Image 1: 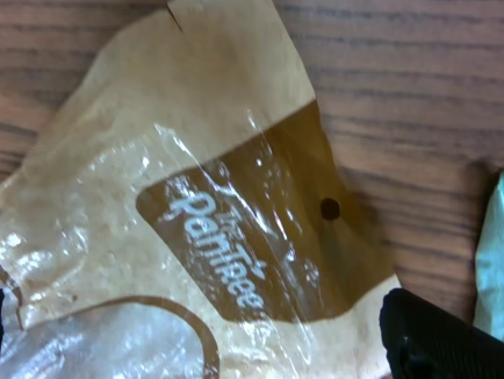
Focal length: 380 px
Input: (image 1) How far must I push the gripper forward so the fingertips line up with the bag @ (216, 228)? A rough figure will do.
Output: It's 3 cm.
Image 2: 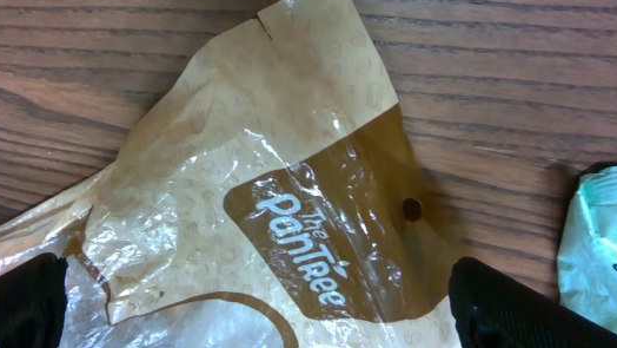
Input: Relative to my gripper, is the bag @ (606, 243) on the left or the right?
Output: Confirmed: right.
